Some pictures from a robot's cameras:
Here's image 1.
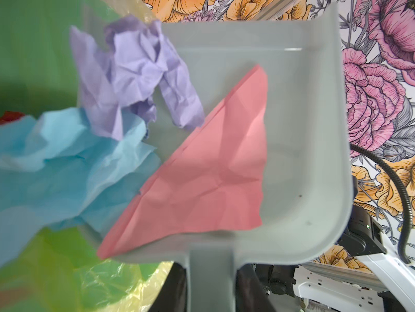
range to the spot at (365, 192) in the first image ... 0.65 meters
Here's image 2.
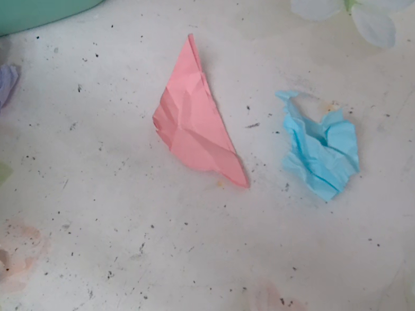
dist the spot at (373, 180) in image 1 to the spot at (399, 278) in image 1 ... 0.40 meters
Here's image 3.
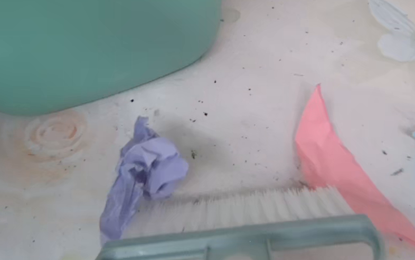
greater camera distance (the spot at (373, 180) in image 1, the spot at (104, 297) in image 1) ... the spot at (373, 180) in image 1
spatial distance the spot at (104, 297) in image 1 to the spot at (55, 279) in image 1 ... 0.03 meters
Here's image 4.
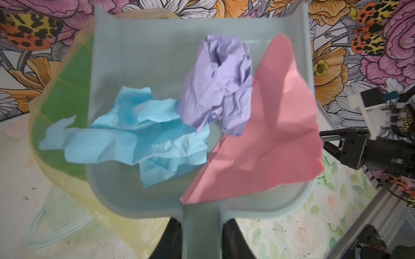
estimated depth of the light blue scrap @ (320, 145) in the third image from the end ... 0.25 meters
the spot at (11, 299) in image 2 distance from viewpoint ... 0.21 meters
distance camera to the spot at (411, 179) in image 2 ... 0.27 meters
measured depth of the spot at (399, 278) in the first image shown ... 0.33 meters
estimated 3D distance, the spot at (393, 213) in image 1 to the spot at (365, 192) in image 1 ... 0.11 meters
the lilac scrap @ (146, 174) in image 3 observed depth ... 0.19 meters
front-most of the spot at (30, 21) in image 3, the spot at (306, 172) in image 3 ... the spot at (30, 21) in image 3
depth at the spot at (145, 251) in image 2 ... 0.23 meters
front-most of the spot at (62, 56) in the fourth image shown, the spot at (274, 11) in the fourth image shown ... the spot at (62, 56) in the fourth image shown
